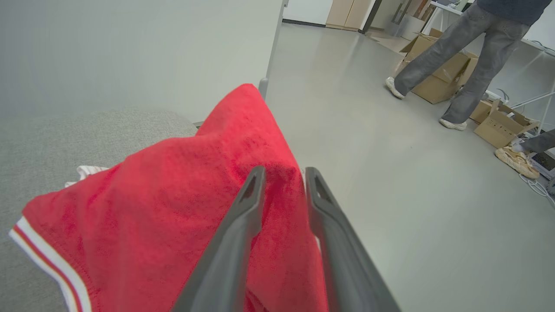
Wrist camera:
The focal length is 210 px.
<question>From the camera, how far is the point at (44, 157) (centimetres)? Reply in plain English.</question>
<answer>Estimated at 25.6 centimeters.</answer>
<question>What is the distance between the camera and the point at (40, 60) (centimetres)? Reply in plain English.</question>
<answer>44.4 centimeters or so.</answer>
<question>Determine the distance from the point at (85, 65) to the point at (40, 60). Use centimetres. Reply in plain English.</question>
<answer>Approximately 8.4 centimeters.</answer>
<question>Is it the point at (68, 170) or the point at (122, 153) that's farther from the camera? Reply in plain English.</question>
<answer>The point at (122, 153) is the farther one.</answer>
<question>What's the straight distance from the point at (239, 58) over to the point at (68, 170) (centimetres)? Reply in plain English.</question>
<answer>My estimate is 64.2 centimeters.</answer>
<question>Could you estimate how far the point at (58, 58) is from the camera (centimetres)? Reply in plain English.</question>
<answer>I'd estimate 46.3 centimeters.</answer>
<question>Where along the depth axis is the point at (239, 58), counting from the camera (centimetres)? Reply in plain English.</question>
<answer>76.8 centimeters.</answer>
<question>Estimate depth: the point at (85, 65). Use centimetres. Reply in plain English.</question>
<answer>It's about 50.4 centimeters away.</answer>
